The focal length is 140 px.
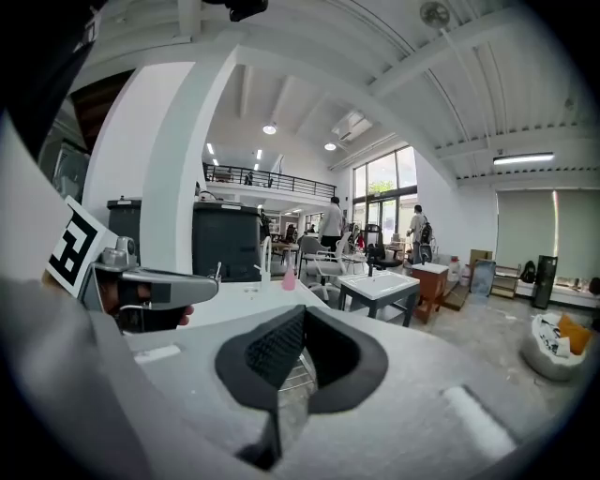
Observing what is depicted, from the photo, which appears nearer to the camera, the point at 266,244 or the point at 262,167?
the point at 266,244

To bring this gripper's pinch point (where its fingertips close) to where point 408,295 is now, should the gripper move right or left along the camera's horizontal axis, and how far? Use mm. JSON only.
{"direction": "right", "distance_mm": 908}

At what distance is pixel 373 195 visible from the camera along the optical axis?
18.396 ft

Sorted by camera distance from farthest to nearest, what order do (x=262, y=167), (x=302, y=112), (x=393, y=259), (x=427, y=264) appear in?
(x=262, y=167)
(x=302, y=112)
(x=393, y=259)
(x=427, y=264)

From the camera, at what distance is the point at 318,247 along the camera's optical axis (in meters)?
2.154

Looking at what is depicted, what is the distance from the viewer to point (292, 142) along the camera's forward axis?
6.023 meters

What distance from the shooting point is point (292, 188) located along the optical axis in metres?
6.537

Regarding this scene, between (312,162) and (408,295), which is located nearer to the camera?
(408,295)

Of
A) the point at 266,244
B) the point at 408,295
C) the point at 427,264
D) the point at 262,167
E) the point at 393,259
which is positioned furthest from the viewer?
the point at 262,167

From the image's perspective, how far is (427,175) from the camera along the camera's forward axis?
11.022ft

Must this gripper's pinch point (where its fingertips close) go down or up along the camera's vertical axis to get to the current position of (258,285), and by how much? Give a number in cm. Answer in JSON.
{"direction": "down", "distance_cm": 26.8}

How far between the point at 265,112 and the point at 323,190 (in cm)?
458.5

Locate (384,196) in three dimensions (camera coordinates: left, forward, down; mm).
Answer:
(-3249, 5128, -1636)

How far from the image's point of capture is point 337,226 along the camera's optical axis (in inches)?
106.46

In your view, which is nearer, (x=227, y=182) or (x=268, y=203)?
(x=227, y=182)

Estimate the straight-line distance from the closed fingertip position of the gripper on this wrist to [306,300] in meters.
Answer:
0.728

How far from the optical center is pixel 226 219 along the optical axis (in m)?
0.922

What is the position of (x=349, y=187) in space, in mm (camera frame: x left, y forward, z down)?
(-2233, 6603, -2427)

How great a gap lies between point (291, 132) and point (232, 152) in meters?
2.898

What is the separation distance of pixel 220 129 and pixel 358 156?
6135 mm

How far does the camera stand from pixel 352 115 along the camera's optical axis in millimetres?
4071

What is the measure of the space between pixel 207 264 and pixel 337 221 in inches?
90.70

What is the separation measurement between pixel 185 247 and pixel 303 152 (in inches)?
282.10

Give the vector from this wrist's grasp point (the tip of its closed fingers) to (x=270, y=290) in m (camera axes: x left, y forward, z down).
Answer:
(0.207, 0.756, 0.288)

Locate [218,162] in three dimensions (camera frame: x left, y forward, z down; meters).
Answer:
(3.754, 5.284, -3.291)

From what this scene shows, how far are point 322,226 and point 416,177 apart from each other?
383.7 centimetres

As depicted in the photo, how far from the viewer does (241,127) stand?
16.082 ft
